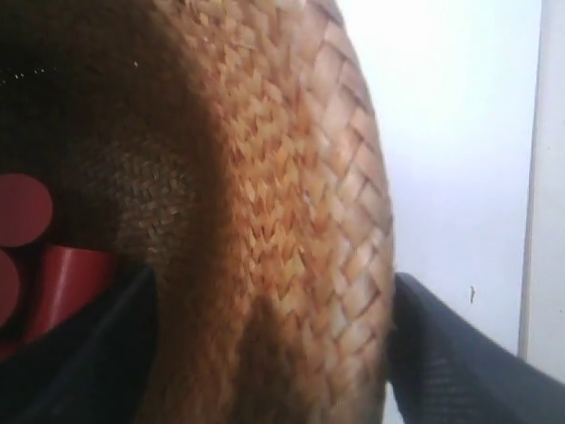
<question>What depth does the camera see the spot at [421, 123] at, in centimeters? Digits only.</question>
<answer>40.4</answer>
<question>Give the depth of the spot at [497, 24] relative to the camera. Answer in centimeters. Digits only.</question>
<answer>44.7</answer>
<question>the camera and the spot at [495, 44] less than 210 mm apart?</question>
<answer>No</answer>
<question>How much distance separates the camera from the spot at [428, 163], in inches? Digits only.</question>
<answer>15.8</answer>
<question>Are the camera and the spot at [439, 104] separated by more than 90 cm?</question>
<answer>No</answer>
